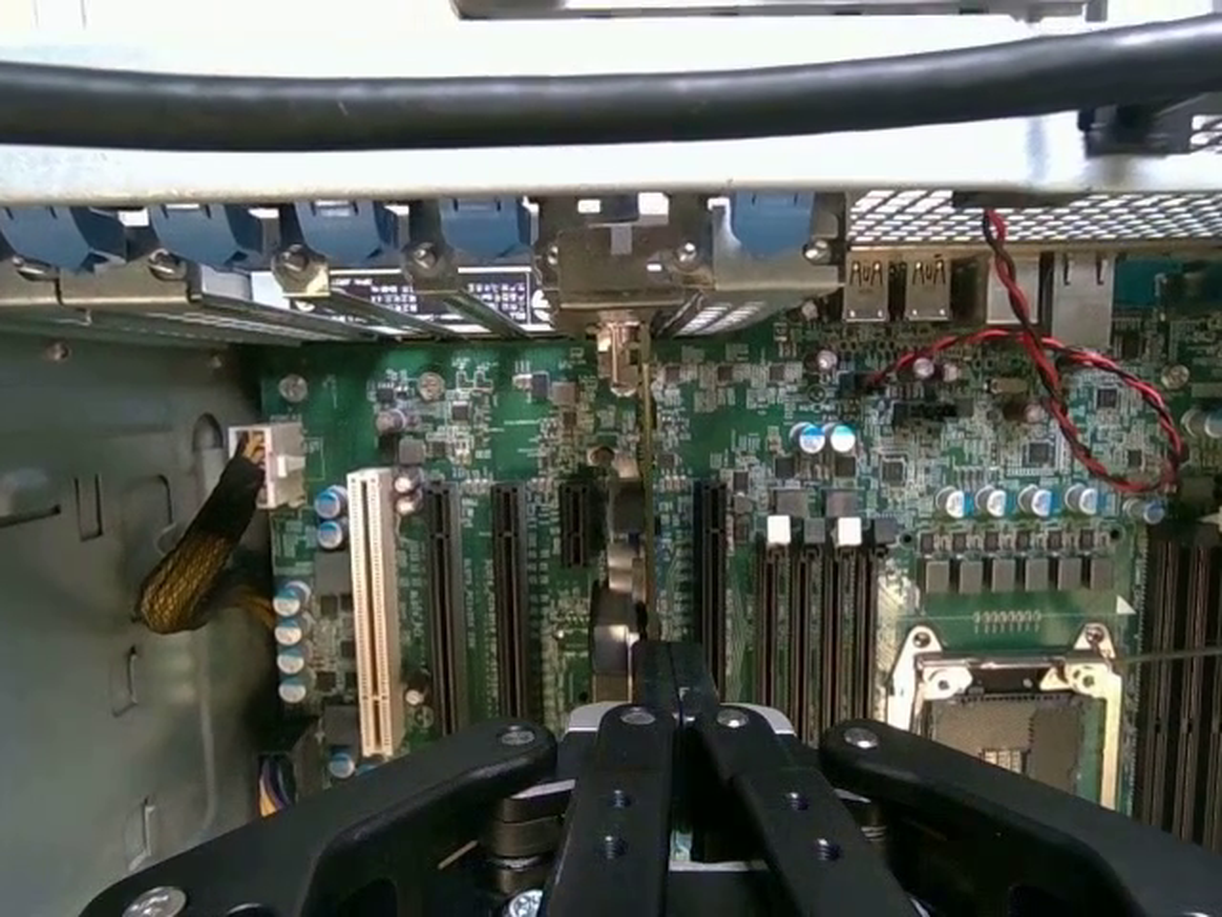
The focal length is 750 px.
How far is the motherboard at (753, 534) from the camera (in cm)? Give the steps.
Physical span: about 27.5 cm
Edge pixels: (273, 534), (1152, 534)
Apparent span = 1152 - 273 = 879 px
Depth = focal length * physical span / apparent span = 750 * 27.5 / 879 = 23.5 cm
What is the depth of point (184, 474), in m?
0.20
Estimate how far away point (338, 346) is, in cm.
22.6
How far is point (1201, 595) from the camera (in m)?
0.23
